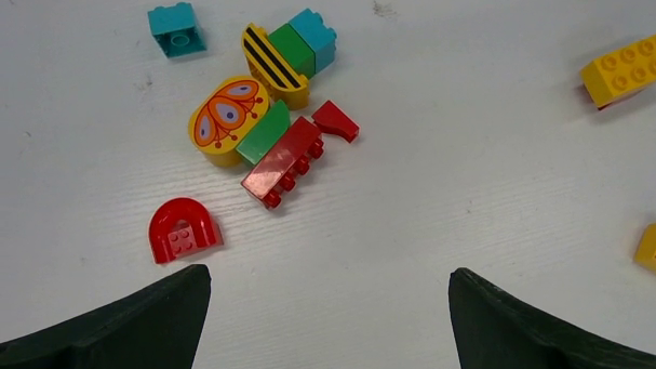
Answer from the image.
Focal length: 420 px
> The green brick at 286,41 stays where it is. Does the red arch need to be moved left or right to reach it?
right
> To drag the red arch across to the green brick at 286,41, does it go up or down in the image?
up
